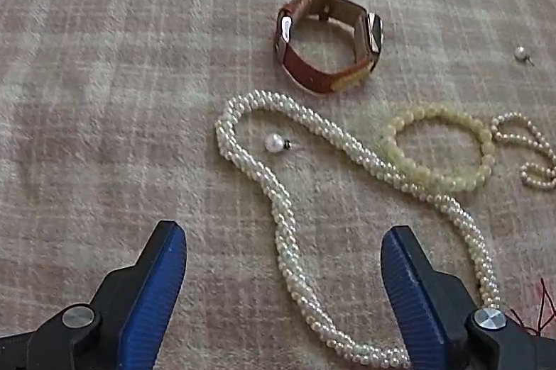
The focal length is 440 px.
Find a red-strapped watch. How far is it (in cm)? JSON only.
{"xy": [322, 6], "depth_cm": 24.2}
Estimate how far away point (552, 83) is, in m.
0.25
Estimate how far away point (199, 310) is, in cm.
16.1
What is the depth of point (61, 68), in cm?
20.5
